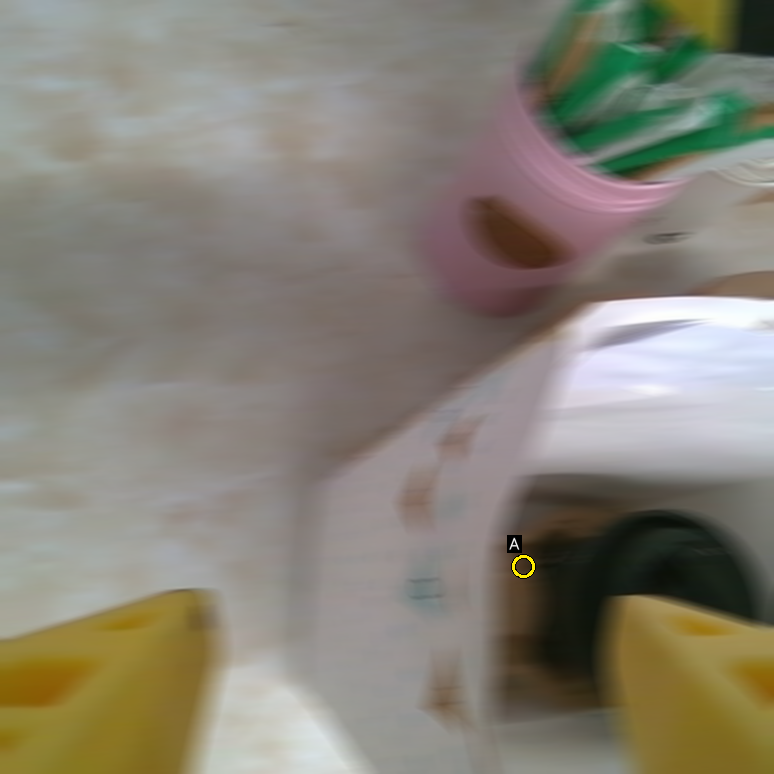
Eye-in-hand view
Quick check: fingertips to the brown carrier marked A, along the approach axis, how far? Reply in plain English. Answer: About 207 millimetres, forward only.
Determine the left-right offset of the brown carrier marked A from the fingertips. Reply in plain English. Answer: 62 millimetres right, approximately.
